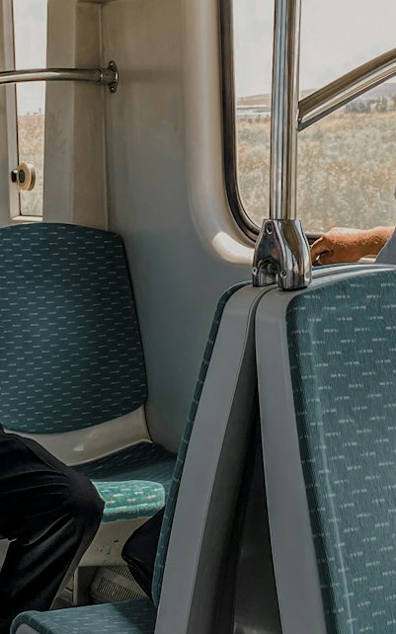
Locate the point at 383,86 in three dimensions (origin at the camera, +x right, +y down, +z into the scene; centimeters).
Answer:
(54, -66, 368)

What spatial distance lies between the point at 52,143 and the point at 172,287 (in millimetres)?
766

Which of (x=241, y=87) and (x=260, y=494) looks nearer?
(x=260, y=494)

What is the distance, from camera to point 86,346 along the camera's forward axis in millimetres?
4154

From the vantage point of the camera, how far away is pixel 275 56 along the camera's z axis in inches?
71.1

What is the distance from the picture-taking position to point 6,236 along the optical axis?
3984mm

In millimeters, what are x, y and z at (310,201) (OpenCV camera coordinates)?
(350, -358, 3997)

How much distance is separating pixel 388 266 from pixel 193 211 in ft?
7.99

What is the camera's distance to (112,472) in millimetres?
4059

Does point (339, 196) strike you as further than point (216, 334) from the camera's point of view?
Yes

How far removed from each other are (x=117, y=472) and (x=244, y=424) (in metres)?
2.36

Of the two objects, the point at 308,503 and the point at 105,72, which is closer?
the point at 308,503

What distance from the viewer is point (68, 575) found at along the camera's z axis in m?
3.46

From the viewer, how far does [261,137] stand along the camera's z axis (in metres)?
4.25

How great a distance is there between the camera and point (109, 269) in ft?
14.1

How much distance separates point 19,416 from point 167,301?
2.27 ft

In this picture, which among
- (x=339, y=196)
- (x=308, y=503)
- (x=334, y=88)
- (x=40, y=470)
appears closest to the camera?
(x=308, y=503)

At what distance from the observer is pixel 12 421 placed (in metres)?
3.94

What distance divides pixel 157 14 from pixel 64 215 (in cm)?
80

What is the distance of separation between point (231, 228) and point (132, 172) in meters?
0.47

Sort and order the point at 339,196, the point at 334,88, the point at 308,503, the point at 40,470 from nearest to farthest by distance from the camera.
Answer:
the point at 308,503 < the point at 334,88 < the point at 40,470 < the point at 339,196

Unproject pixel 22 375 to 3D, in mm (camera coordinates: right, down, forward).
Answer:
(-536, 177, 3963)

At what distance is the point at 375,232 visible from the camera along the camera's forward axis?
11.1 ft
